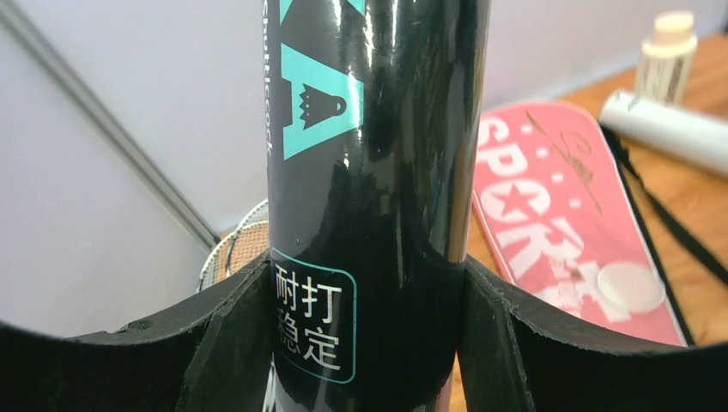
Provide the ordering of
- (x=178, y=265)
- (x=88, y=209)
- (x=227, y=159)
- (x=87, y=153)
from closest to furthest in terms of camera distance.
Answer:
(x=88, y=209) < (x=87, y=153) < (x=178, y=265) < (x=227, y=159)

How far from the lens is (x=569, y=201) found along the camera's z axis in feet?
1.816

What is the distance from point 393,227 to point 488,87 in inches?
29.05

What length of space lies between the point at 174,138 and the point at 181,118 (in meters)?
0.045

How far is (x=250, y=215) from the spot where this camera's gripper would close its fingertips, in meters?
0.631

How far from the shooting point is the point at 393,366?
0.099m

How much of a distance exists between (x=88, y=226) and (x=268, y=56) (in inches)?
21.74

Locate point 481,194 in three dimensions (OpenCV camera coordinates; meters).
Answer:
(0.183, -0.025, 0.615)

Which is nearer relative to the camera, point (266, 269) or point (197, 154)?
point (266, 269)

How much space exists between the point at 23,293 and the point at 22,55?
1.148ft

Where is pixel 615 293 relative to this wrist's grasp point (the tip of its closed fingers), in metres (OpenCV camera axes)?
(0.288, 0.082, 0.282)

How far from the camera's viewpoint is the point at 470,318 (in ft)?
0.361

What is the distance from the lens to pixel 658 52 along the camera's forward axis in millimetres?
563

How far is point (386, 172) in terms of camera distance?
0.087 metres

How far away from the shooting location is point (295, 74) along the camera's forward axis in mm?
87

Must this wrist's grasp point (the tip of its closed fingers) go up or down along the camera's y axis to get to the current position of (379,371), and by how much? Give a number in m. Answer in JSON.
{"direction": "down", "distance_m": 0.026}

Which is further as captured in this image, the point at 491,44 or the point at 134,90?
the point at 491,44

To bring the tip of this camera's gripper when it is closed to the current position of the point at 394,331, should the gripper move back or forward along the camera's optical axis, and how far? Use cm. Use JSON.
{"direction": "back", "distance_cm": 5.2}

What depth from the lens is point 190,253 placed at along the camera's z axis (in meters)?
0.724

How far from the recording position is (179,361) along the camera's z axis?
62mm

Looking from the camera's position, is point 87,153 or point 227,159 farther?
point 227,159

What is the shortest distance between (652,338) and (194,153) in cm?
74.2

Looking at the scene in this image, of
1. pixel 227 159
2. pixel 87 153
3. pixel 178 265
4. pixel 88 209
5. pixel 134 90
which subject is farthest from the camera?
pixel 227 159

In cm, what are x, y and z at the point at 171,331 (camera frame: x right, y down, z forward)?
(-3.5, 2.2, 6.5)

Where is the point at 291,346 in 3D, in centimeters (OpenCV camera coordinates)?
(-2.3, 3.9, 10.5)

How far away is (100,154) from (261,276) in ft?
2.078

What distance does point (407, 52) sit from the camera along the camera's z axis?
3.20 inches
